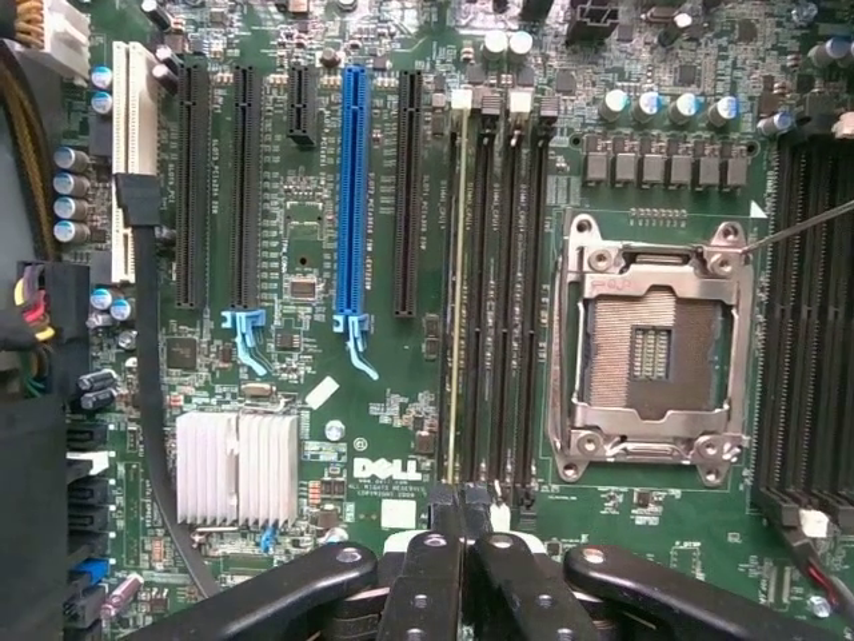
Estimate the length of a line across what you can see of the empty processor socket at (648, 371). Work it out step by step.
True size ≈ 8.3 cm
Opposite edges: (644, 462), (655, 245)
Size in the image = √((655 - 644)² + (462 - 245)²) = 217 px
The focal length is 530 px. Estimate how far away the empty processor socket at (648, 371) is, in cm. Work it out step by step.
Depth = focal length · true size / size in the image = 530 · 8.3 / 217 = 20.3 cm
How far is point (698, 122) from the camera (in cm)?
19.8
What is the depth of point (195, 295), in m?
0.196
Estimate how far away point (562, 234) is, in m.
0.201
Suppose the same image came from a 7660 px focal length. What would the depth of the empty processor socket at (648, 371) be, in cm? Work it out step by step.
Depth = focal length · true size / size in the image = 7660 · 8.3 / 217 = 293.0 cm
